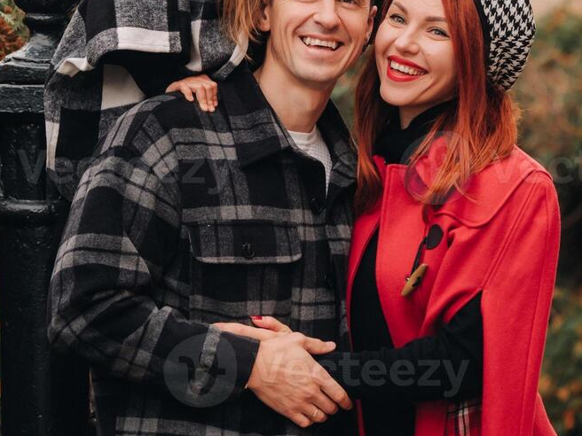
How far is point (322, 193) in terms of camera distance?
327cm

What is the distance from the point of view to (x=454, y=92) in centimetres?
336

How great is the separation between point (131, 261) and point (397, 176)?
578 millimetres

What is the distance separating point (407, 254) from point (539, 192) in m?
0.27

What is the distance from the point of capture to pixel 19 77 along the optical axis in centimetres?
332

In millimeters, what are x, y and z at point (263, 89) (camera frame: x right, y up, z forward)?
(-53, 245, 3296)

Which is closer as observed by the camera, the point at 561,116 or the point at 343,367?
the point at 343,367

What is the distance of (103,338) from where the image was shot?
9.96 ft

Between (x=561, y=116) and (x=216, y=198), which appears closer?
(x=216, y=198)

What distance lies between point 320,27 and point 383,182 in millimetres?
334

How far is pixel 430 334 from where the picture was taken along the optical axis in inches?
125

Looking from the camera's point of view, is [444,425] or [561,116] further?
[561,116]

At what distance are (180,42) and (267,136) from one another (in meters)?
0.24

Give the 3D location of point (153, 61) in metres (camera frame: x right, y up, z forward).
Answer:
(-0.26, 0.29, 3.22)

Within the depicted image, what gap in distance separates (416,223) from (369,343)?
24 centimetres

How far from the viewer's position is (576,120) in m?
8.18

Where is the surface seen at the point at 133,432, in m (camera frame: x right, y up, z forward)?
(-0.29, -0.39, 3.15)

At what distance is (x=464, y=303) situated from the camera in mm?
3129

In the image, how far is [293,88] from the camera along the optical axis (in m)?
3.27

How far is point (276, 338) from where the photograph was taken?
309 centimetres

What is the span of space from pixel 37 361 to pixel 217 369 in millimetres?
520
